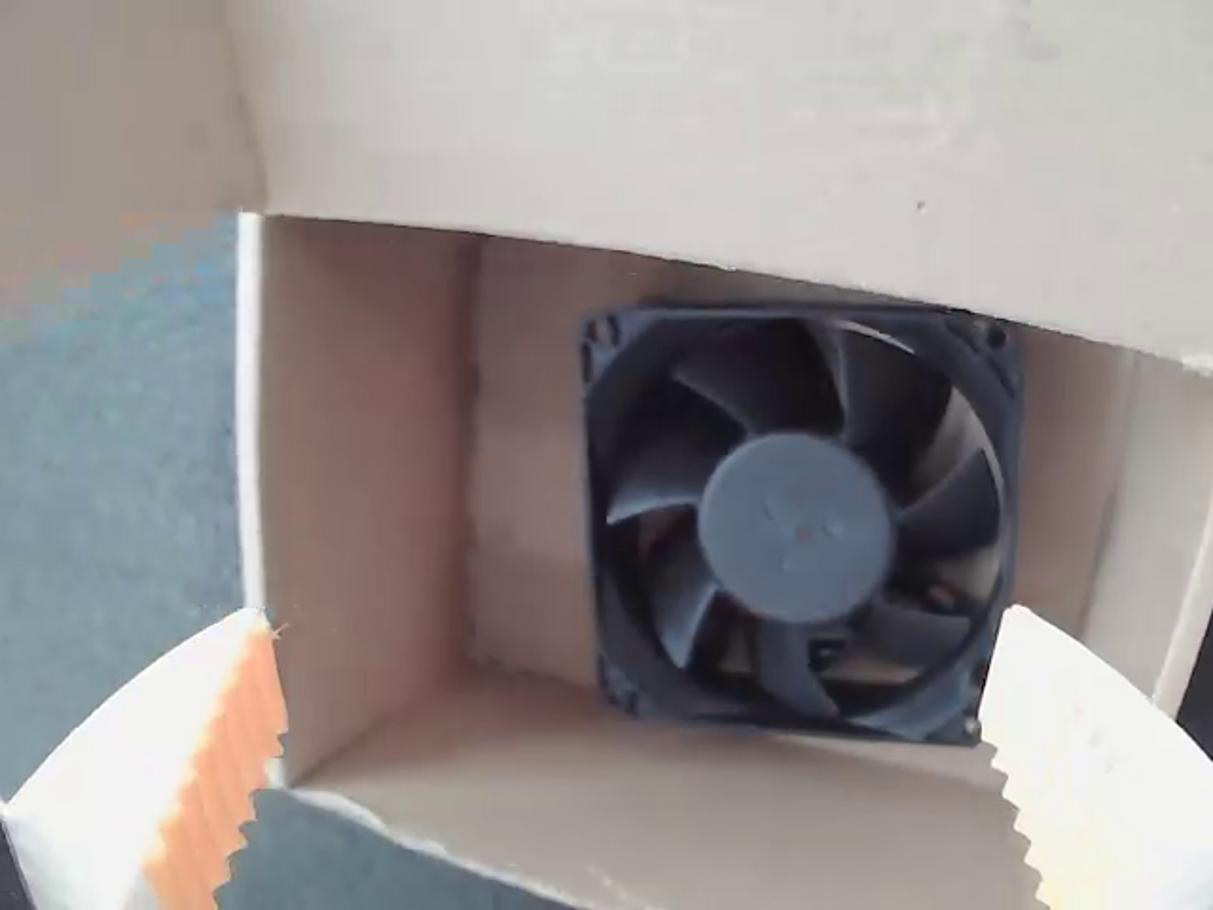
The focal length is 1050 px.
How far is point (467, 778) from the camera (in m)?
0.230
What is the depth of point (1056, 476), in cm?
22.4
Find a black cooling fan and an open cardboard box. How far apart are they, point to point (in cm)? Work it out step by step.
Black cooling fan: at (798, 518), depth: about 21.7 cm
Open cardboard box: at (362, 550), depth: about 23.0 cm
Gap across the image: about 9.6 cm
Depth gap = 23.0 - 21.7 = 1.3 cm
Total distance = sqrt(gap across the image^2 + depth gap^2) = sqrt(9.6^2 + 1.3^2) = 9.7 cm
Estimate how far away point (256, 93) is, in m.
0.159
